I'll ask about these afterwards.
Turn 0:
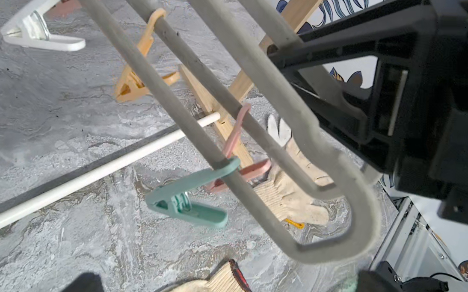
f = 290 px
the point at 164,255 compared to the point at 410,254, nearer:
point at 164,255
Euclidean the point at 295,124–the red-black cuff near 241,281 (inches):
14
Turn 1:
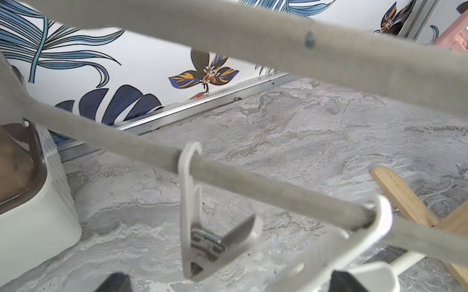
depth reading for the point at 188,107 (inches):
20
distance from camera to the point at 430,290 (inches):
14
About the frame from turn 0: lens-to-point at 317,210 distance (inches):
22
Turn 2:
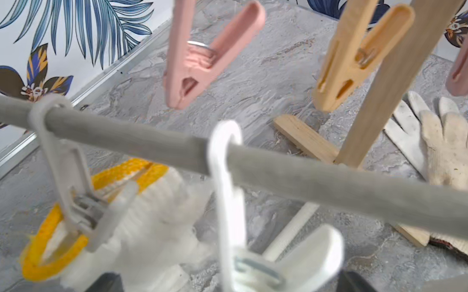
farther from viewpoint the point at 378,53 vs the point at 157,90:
point at 157,90
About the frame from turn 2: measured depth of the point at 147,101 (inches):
17
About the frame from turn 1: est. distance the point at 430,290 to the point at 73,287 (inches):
17
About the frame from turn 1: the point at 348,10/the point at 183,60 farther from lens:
point at 348,10
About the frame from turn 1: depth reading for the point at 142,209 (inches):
15
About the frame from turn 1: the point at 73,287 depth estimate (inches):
13
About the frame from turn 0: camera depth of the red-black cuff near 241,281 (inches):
16
